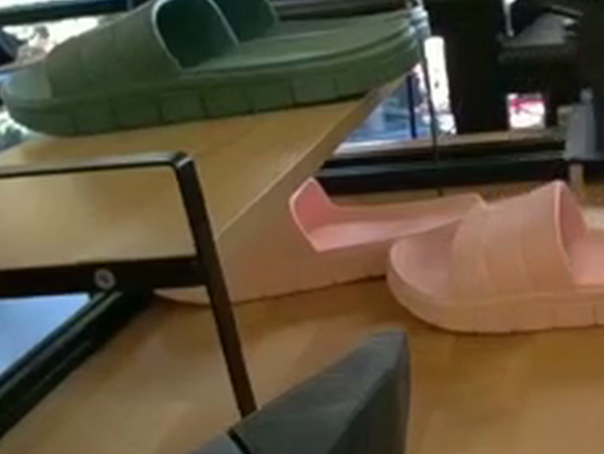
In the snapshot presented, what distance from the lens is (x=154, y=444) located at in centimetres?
48.6

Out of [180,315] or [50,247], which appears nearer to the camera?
[50,247]

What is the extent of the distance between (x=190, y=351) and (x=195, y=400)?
67 mm

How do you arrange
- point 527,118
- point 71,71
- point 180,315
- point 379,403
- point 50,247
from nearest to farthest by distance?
point 379,403 < point 50,247 < point 71,71 < point 180,315 < point 527,118

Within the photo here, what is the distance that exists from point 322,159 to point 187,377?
0.694ft

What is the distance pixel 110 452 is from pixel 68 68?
8.09 inches

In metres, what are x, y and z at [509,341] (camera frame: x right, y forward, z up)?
(0.126, 0.500, -0.070)

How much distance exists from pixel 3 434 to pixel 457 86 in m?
0.702

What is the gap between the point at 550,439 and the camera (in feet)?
1.310

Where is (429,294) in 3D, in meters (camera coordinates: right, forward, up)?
(0.080, 0.521, -0.042)

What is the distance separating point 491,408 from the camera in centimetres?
43.9

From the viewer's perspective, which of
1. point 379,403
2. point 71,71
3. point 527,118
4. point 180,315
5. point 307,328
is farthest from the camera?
point 527,118

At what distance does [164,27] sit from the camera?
498 millimetres

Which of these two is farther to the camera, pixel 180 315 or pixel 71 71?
pixel 180 315

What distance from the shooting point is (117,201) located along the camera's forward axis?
38.0cm

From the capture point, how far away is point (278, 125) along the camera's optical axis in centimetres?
44.7

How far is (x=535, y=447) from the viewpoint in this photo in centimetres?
39.8

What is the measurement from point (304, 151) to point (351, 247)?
0.214 metres

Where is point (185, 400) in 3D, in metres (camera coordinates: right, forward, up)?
(-0.065, 0.526, -0.103)

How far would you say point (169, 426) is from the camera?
0.500m

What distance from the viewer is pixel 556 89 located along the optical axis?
1.020 meters

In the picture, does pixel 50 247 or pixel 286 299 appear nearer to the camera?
pixel 50 247

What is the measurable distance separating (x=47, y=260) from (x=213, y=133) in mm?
154
